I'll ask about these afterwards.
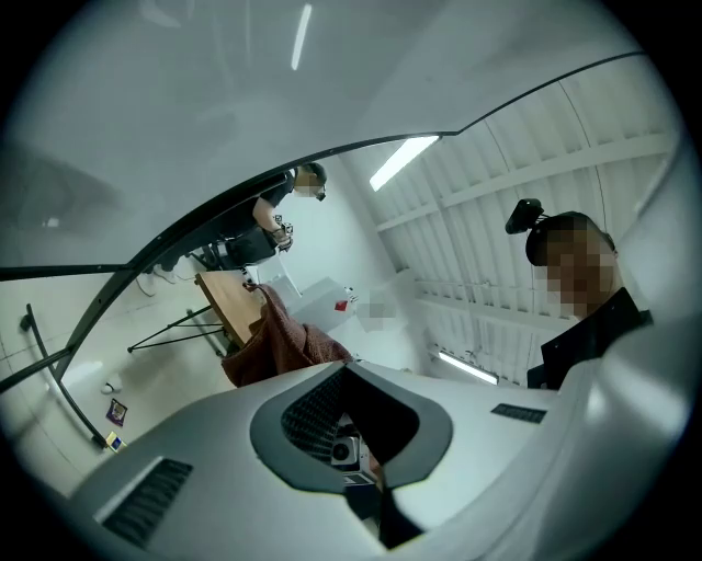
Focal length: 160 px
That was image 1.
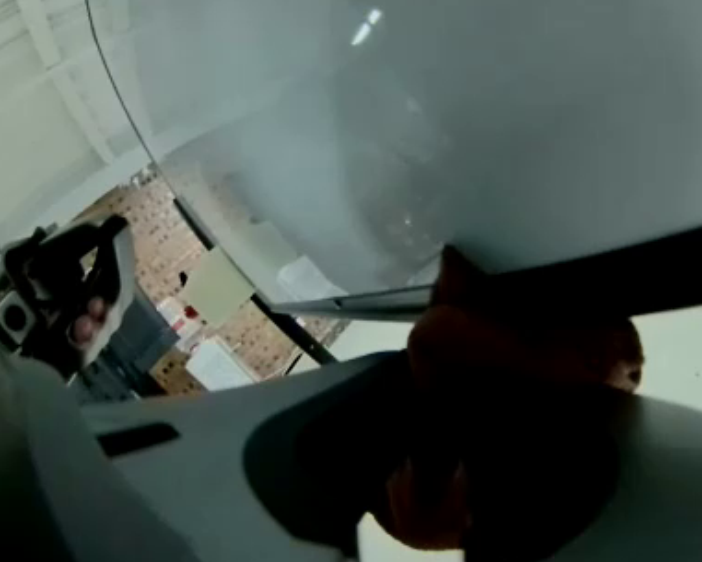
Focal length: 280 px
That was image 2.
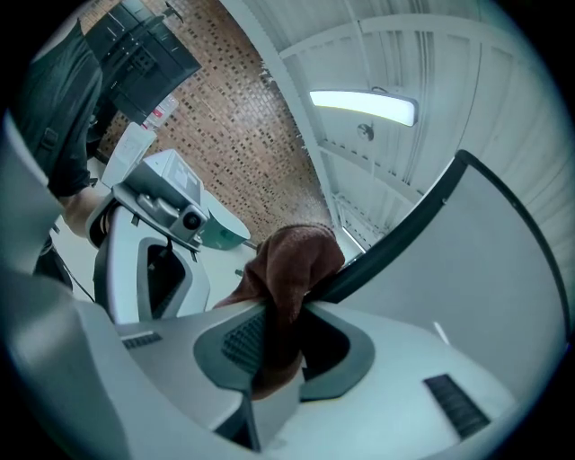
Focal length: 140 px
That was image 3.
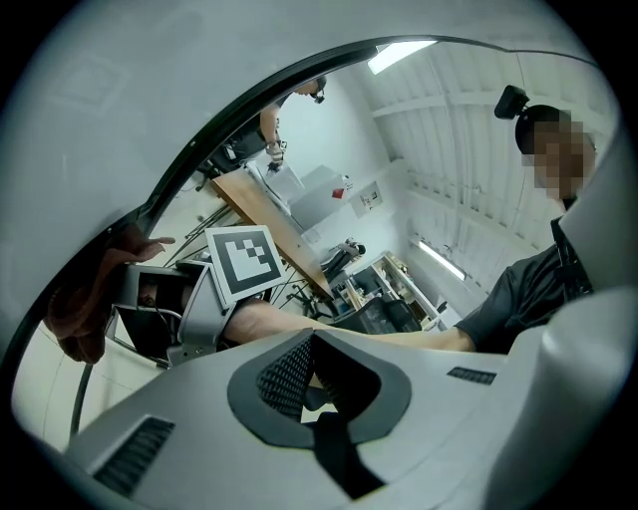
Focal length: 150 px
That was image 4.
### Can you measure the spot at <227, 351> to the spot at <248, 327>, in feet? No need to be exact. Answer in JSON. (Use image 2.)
{"answer_ft": 1}

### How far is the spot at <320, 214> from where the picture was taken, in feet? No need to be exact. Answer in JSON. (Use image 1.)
{"answer_ft": 8}

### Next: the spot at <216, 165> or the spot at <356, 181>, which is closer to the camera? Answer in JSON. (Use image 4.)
{"answer": "spot at <216, 165>"}

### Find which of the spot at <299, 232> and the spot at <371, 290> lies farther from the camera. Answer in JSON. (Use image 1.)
{"answer": "spot at <371, 290>"}

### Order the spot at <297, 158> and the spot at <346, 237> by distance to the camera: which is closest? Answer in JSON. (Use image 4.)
{"answer": "spot at <297, 158>"}

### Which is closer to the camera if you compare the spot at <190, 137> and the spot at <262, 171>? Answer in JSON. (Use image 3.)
{"answer": "spot at <190, 137>"}

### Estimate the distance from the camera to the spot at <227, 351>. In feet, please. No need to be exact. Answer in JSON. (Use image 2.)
{"answer_ft": 8}

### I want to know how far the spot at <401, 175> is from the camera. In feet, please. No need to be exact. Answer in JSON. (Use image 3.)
{"answer_ft": 5}

